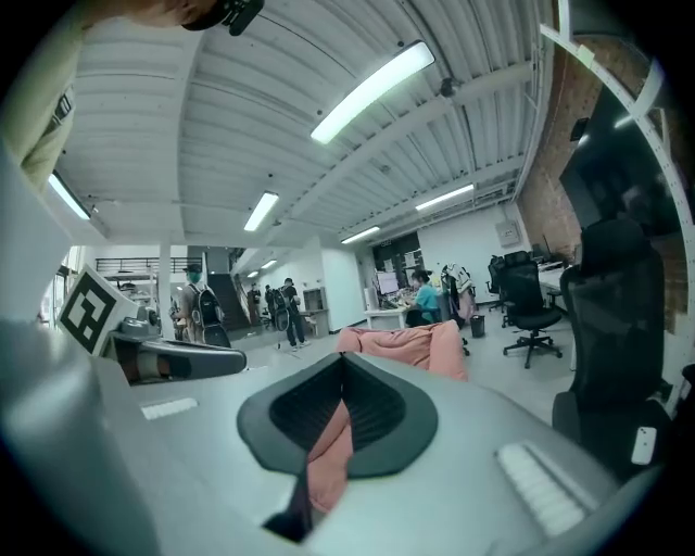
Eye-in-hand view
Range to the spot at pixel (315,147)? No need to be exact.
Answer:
1.8 m
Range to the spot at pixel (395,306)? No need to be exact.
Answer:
2.1 m
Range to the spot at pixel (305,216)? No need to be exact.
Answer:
3.6 m
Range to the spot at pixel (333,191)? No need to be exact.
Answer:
2.8 m
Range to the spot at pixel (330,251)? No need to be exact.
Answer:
4.8 m
